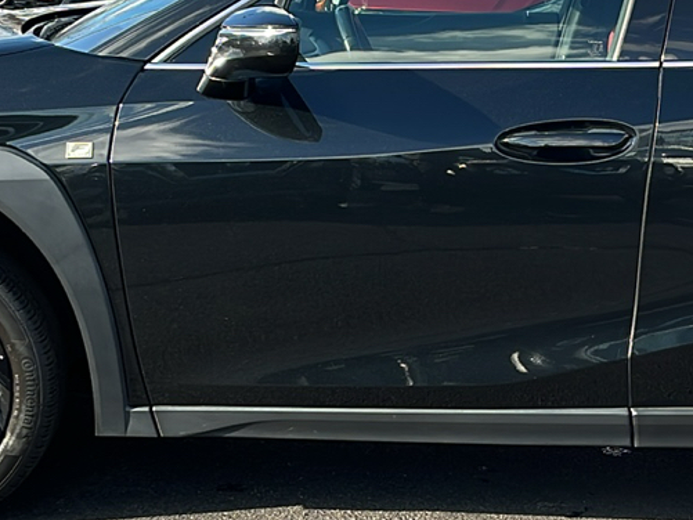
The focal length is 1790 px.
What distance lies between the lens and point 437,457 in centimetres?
527

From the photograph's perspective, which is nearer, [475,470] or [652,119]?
[652,119]

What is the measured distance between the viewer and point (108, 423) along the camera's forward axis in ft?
14.8

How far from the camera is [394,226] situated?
4291 millimetres

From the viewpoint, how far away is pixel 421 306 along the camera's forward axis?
435 cm

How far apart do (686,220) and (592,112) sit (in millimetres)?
343

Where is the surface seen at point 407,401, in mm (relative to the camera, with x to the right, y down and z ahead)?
(152, 351, 4425)

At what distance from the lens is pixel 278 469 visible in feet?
16.8

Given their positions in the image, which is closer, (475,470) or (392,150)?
(392,150)

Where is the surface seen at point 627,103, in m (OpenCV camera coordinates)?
(0.67, -0.38, 4.25)

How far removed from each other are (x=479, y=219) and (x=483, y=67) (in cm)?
38

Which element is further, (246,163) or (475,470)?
(475,470)

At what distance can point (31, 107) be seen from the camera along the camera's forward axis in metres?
4.41

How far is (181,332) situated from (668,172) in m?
1.25

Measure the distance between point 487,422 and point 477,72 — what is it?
2.84 ft

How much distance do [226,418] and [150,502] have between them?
50 cm

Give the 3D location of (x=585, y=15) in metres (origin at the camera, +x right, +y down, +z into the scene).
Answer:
(0.59, -0.60, 4.36)

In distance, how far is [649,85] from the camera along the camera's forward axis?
4260 millimetres

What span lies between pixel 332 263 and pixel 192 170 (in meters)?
0.40

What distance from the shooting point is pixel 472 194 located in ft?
14.0

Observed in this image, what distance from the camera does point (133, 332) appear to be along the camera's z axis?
175 inches
